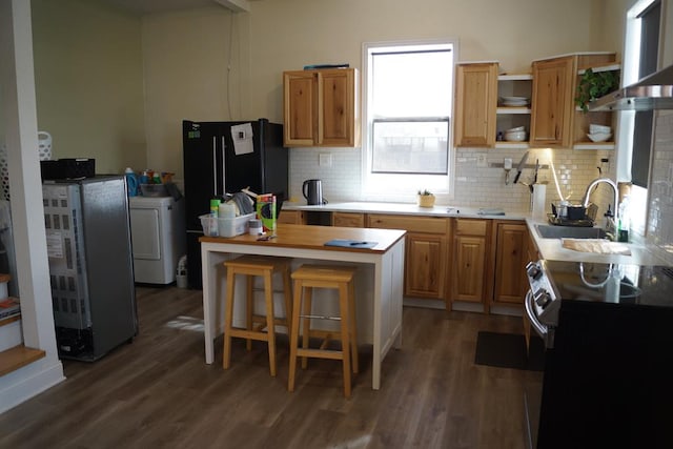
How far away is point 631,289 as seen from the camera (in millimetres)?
2020

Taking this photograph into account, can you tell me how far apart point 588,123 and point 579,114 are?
0.10m

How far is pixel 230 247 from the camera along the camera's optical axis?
10.8 feet

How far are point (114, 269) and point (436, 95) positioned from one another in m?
3.23

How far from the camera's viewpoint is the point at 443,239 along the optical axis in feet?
14.7

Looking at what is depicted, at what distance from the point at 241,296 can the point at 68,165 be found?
1397 millimetres

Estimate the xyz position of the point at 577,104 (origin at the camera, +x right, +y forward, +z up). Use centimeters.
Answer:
(186, 406, 93)

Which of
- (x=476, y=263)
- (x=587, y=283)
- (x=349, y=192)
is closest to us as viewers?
(x=587, y=283)

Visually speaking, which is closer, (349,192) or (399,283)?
(399,283)

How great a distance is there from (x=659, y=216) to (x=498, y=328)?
1689mm

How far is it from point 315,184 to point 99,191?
2.14 metres

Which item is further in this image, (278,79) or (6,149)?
(278,79)

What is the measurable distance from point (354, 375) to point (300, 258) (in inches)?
31.4

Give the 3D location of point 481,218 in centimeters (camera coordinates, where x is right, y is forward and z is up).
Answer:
(120, 436, 5)

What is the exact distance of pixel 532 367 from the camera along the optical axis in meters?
2.44

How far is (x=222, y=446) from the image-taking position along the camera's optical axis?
247 centimetres

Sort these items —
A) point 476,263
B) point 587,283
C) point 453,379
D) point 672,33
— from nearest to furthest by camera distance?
1. point 587,283
2. point 672,33
3. point 453,379
4. point 476,263

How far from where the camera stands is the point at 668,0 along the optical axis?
274 centimetres

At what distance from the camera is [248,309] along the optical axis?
356 cm

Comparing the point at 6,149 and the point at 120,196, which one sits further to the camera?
the point at 120,196

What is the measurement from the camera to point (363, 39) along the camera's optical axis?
197 inches

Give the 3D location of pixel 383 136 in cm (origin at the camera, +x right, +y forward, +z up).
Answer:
(46, 520, 87)

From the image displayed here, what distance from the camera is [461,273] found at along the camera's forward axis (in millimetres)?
4484
